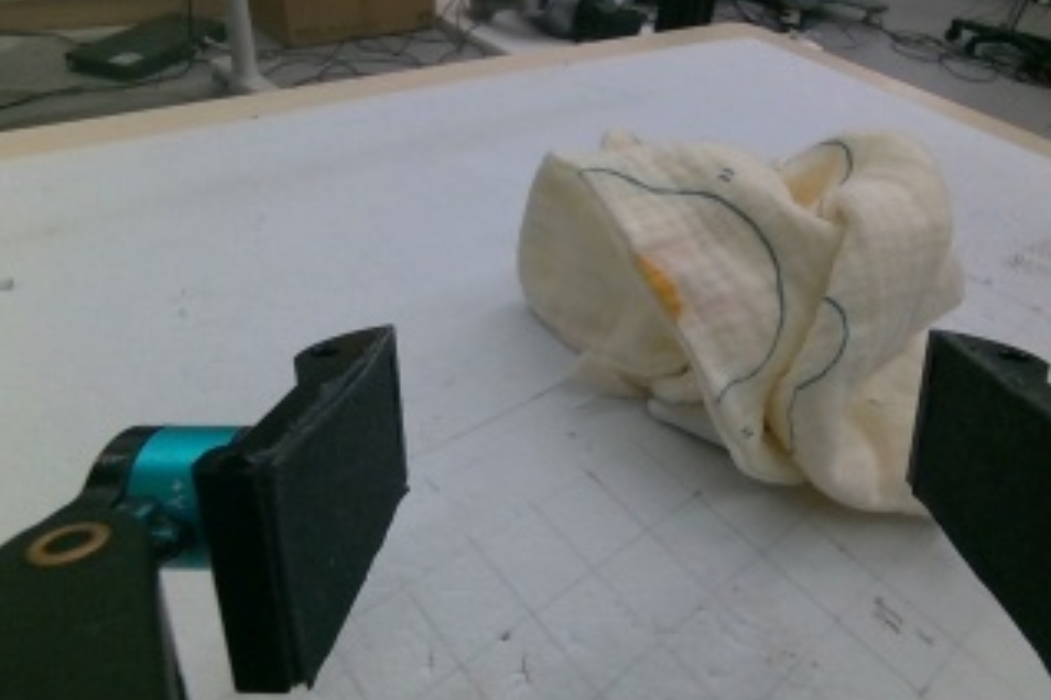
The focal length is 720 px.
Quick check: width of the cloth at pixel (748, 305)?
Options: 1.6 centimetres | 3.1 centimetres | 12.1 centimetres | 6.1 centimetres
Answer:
12.1 centimetres
